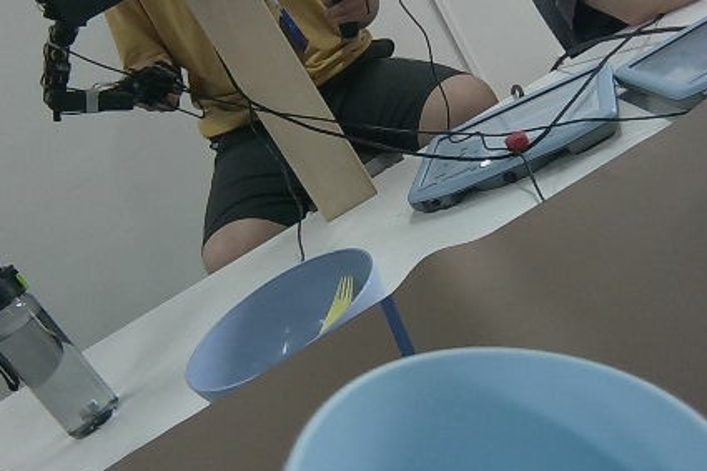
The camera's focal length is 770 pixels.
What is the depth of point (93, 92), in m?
1.236
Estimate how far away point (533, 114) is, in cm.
105.7
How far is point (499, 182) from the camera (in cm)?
95.6
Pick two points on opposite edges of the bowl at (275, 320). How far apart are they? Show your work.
Physical span ≈ 19.1 cm
Edges: (187, 375), (372, 262)
Span in pixels = √((372 − 187)² + (375 − 262)²) = 217 px
